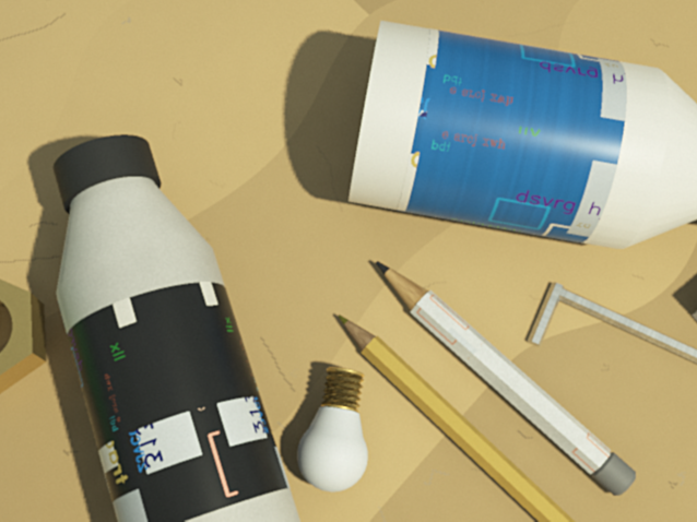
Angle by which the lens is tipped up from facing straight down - 15°
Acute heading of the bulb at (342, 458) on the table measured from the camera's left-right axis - 81°
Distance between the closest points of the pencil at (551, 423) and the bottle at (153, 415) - 50 mm
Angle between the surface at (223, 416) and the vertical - 58°
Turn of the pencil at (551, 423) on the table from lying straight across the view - 43°
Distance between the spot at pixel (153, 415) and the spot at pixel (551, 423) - 120 mm
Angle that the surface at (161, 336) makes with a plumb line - 81°
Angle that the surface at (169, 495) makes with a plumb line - 75°
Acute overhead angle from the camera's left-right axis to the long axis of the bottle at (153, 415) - 71°
